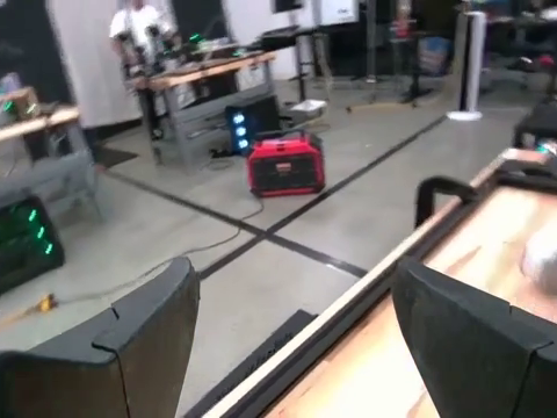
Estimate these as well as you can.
depth reading for the spot at 80,250 (meters) = 2.40
depth reading for the spot at 145,122 (meters) = 3.34
depth reading for the spot at 76,37 (meters) = 3.87
